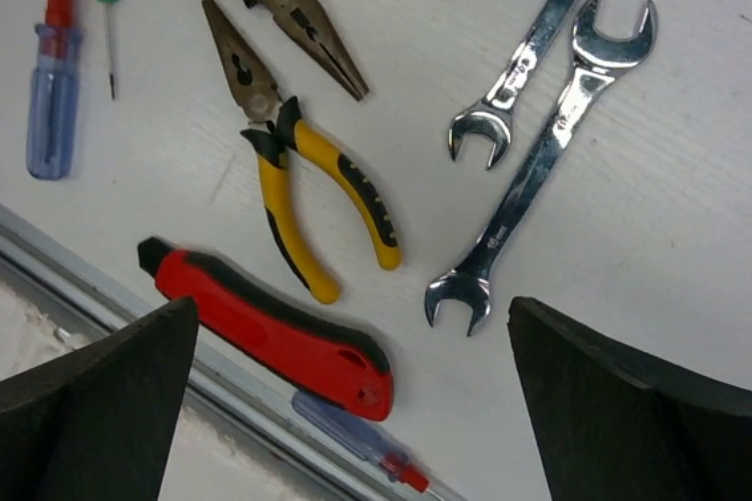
lateral move to align with the red-and-black utility knife @ (331, 360) (centimetres; positive means right) = -1
measured fingertip distance to the blue-handled screwdriver @ (51, 128) (centimetres) = 22
the silver wrench @ (603, 57) lateral position vs fingertips (centimetres; positive means right) = +11
forward reach from the jaw tips to the red-and-black utility knife @ (331, 360) (centimetres) = 4
